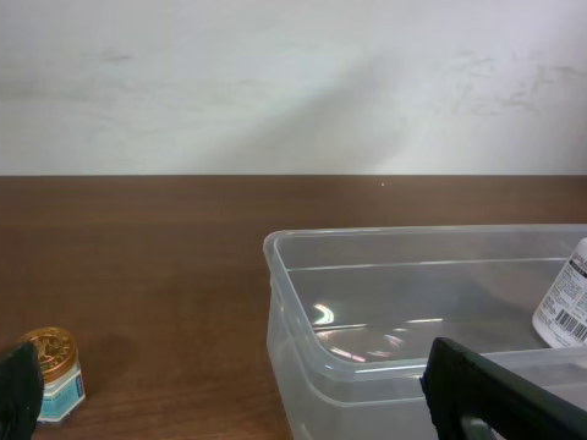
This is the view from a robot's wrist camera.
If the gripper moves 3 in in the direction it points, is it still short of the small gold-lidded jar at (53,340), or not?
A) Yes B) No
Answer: A
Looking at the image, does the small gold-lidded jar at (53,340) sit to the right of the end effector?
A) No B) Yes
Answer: A
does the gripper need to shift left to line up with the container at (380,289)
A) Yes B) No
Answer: B
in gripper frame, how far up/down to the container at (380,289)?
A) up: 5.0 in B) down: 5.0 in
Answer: B
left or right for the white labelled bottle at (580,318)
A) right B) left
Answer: A
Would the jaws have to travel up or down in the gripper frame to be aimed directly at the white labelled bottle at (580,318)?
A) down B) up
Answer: A
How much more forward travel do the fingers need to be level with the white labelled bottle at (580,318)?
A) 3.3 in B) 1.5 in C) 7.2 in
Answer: C
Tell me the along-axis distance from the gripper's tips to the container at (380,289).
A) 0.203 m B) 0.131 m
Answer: A
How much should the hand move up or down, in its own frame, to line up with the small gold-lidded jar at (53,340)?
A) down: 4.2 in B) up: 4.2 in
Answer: A
